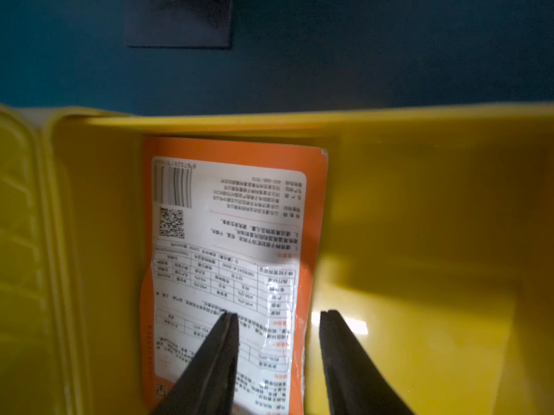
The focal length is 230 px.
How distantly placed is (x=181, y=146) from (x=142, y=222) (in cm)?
5.4

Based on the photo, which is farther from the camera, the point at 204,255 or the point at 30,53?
the point at 30,53

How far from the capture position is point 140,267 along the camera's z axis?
152 mm

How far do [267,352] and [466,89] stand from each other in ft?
0.611

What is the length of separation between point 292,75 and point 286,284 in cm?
14.8

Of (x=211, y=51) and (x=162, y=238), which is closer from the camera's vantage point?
(x=162, y=238)

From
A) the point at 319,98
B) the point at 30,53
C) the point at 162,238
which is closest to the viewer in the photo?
the point at 162,238

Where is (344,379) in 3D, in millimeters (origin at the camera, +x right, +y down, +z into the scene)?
(20, 47, 71)

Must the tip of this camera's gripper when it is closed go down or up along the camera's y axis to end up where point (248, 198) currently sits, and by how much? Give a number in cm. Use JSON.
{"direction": "up", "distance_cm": 5.2}

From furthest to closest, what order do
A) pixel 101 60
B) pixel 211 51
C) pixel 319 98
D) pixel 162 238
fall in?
pixel 101 60 → pixel 211 51 → pixel 319 98 → pixel 162 238

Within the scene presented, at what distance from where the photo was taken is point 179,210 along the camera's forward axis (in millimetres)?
138

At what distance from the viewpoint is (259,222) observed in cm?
12.5

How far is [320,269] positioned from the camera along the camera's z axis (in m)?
0.155

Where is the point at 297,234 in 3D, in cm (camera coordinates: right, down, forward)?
(1.0, 1.3, 12.3)

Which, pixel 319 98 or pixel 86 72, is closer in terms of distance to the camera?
pixel 319 98

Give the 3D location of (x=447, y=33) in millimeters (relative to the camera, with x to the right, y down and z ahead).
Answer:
(103, -99, 139)

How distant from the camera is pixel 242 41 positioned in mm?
196

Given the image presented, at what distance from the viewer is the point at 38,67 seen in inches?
13.72

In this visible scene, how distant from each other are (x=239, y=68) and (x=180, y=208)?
0.133 metres

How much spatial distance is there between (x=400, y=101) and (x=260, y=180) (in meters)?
0.111

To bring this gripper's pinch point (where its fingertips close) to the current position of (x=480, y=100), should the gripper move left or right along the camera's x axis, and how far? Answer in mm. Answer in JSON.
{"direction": "right", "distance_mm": 117}

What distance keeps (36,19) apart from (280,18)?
0.415 metres

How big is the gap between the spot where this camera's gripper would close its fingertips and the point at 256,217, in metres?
0.054

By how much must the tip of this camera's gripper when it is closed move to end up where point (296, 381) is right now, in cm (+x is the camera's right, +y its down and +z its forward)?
(0.8, 4.6, 4.1)

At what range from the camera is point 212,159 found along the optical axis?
5.03 inches

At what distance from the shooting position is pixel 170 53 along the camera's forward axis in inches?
9.11

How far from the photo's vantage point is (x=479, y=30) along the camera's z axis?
0.437 feet
